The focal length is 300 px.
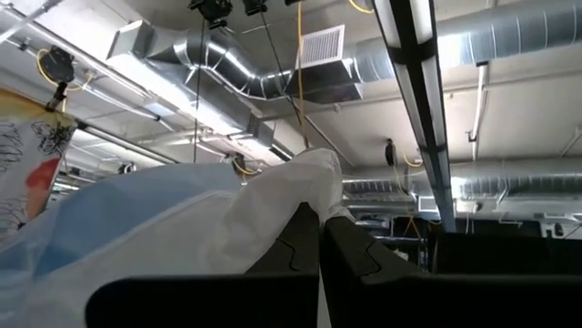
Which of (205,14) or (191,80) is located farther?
(191,80)

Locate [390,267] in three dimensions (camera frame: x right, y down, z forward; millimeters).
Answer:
(20, 21, 61)

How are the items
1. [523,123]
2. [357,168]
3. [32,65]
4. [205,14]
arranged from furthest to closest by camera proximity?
1. [357,168]
2. [523,123]
3. [32,65]
4. [205,14]

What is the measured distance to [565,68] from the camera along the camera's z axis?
2.20 metres

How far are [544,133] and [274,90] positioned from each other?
289.8 centimetres

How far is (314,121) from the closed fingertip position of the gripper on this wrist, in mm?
3400

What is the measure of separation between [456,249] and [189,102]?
2.17 m

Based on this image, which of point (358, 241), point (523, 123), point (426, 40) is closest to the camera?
point (358, 241)

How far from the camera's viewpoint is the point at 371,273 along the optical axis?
59 mm

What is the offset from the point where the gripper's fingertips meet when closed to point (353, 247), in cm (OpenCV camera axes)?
(0.4, 0.0, -3.9)

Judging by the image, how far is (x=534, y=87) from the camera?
2.42 meters

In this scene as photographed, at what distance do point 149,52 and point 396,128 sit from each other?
2632 mm

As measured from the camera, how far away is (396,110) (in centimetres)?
306.5

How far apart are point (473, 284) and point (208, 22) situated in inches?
71.49

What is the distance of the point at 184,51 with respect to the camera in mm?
1647

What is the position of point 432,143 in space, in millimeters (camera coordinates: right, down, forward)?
(985, -169, 2078)

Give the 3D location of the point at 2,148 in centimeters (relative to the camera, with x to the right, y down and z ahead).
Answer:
(-83.1, -5.5, 83.4)

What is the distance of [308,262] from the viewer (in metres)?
0.06

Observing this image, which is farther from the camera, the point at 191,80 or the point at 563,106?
the point at 563,106

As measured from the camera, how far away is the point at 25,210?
881 mm

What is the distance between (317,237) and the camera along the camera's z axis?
7.6 cm

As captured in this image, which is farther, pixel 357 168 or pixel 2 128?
pixel 357 168

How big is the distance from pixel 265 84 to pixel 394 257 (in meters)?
1.84

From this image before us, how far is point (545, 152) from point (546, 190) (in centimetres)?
48.4

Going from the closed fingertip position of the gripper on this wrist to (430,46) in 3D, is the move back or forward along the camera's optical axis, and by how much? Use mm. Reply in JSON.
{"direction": "forward", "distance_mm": 1000}

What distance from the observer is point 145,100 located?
288.9 centimetres

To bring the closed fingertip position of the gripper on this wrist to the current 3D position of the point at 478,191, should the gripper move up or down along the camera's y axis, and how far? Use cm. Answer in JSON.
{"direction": "down", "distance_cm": 29.4}
